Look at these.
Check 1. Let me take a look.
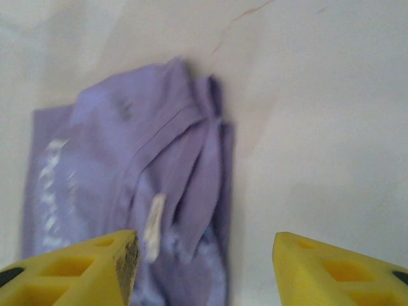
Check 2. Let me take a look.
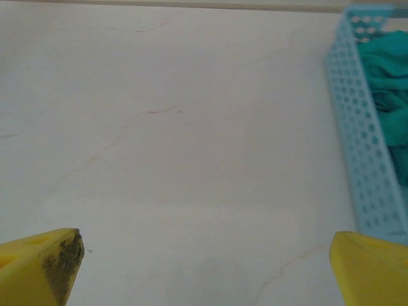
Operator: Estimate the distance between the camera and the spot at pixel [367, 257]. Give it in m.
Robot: 0.074 m
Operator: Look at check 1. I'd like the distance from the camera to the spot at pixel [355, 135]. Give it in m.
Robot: 0.167 m
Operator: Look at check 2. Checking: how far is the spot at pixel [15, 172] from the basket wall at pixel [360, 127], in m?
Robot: 0.421 m
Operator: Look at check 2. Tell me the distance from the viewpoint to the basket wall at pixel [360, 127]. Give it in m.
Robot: 0.275 m
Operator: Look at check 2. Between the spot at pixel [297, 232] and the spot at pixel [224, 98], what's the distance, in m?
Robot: 0.202 m
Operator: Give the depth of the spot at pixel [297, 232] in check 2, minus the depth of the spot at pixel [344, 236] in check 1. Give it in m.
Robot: 0.113 m
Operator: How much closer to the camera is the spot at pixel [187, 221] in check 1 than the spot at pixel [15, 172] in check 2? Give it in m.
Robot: 0.106 m
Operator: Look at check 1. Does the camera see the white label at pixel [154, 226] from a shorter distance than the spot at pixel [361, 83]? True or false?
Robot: false
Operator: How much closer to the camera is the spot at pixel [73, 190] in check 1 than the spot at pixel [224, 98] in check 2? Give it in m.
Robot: 0.061 m
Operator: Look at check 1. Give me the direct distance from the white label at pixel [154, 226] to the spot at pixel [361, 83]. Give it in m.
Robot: 0.191 m
